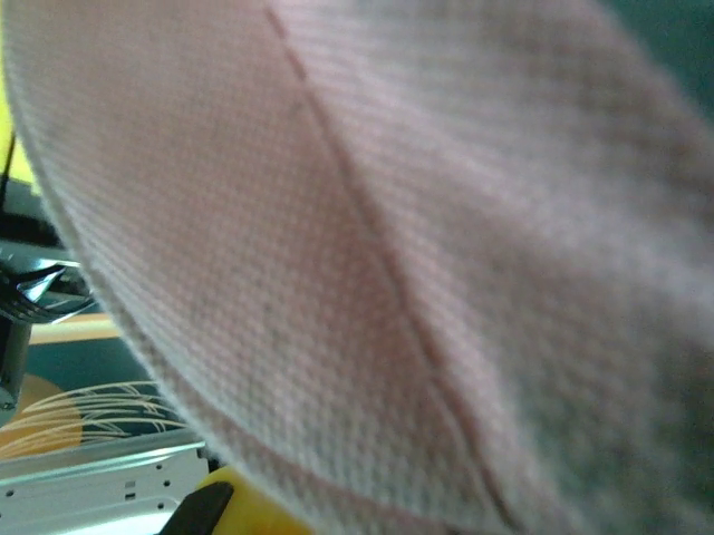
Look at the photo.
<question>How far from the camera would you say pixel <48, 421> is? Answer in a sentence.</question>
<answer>Relative to the camera, pixel <48, 421> sits at a depth of 68.5 cm.</answer>
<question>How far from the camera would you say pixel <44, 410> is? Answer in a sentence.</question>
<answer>Relative to the camera, pixel <44, 410> sits at a depth of 67.7 cm.</answer>
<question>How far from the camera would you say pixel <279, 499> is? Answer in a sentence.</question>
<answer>Relative to the camera, pixel <279, 499> sits at a depth of 5.8 cm.</answer>
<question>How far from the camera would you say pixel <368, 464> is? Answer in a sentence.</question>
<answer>Relative to the camera, pixel <368, 464> sits at a depth of 5.7 cm.</answer>
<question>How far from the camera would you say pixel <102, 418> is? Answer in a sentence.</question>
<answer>Relative to the camera, pixel <102, 418> sits at a depth of 71.7 cm.</answer>
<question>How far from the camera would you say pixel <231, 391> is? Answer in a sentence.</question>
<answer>Relative to the camera, pixel <231, 391> sits at a depth of 6.5 cm.</answer>
